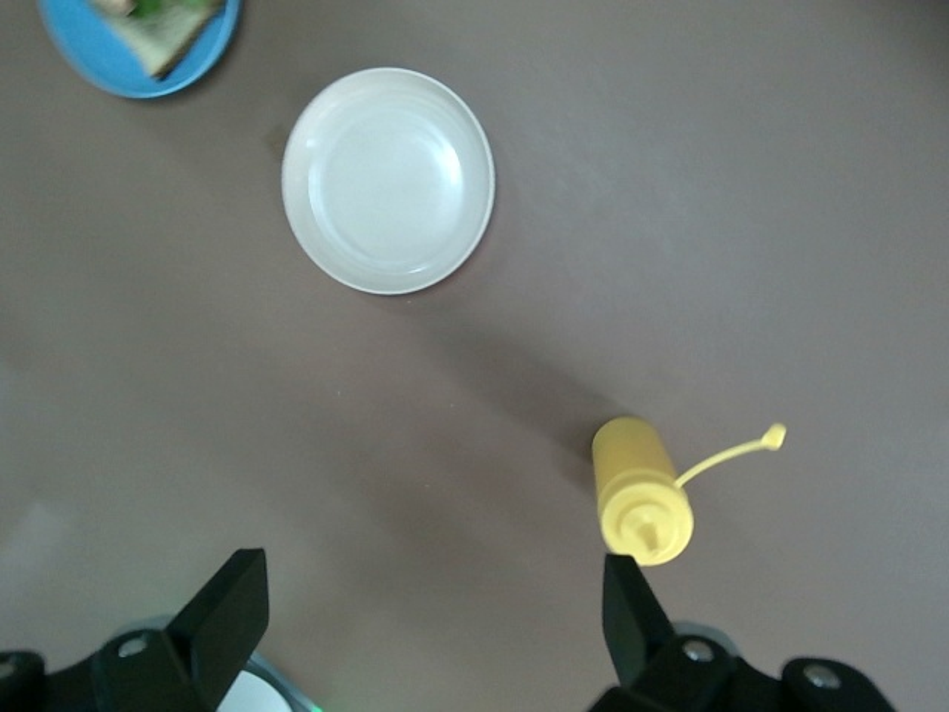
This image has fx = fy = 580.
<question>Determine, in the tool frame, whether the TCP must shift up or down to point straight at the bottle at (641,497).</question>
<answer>Down</answer>
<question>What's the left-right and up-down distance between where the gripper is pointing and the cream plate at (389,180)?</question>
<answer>Left: 69 mm and up: 182 mm</answer>
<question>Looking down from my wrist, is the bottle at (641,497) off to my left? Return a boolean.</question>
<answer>False</answer>
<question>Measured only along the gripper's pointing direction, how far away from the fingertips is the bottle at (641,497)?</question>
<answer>Approximately 219 mm</answer>
